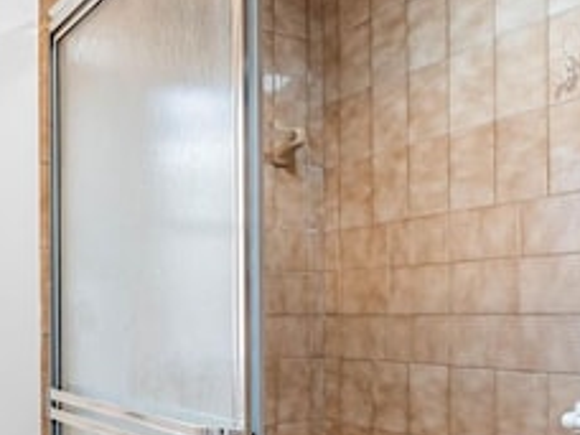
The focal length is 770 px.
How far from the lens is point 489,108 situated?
6.21 ft

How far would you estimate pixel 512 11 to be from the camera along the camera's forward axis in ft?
6.16

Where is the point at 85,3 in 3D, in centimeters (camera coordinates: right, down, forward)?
(-42, -43, 157)

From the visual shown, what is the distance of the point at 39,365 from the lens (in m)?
1.60

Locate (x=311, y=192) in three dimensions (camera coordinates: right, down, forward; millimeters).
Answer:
(43, -61, 2172)

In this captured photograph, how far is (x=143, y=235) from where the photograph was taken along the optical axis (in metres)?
1.32

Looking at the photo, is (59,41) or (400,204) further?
(400,204)

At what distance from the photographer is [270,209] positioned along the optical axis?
2.08 m

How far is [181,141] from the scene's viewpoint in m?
1.24

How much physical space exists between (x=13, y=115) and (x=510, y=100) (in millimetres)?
1077

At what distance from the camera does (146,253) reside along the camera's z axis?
131 centimetres

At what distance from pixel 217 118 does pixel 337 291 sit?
1.08m

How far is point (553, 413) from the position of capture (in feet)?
5.58

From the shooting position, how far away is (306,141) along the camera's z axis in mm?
2141

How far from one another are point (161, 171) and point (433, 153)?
89 cm

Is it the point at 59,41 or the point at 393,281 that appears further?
the point at 393,281

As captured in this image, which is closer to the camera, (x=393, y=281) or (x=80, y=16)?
(x=80, y=16)

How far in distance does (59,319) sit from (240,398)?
2.32ft

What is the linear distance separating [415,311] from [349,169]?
43 centimetres

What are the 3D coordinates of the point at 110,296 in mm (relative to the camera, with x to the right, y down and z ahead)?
(-340, 148, 1414)

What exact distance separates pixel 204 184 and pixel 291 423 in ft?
3.50
